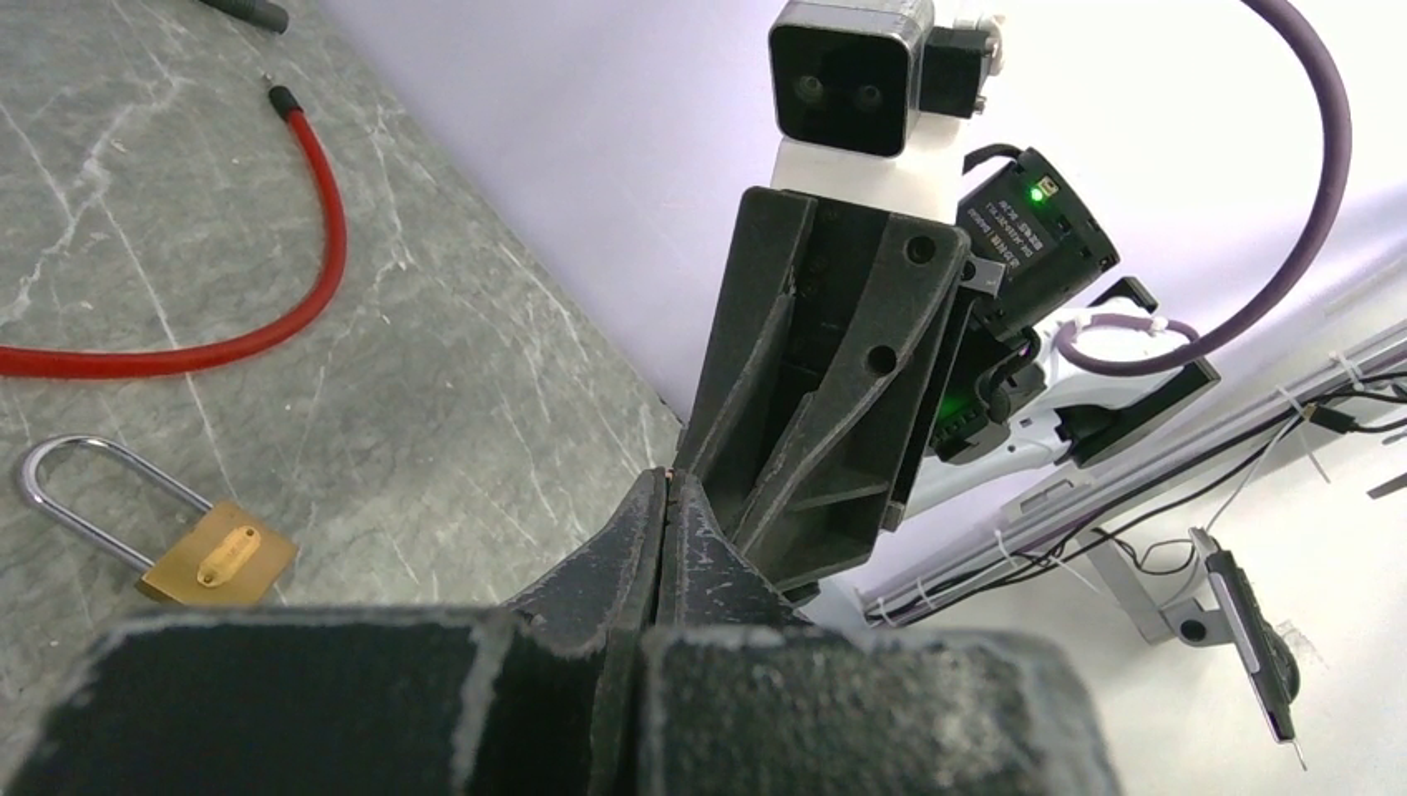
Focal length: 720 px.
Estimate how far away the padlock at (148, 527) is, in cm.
35.2
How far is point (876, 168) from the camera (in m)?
0.22
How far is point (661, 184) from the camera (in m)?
0.77
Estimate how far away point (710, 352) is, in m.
0.20
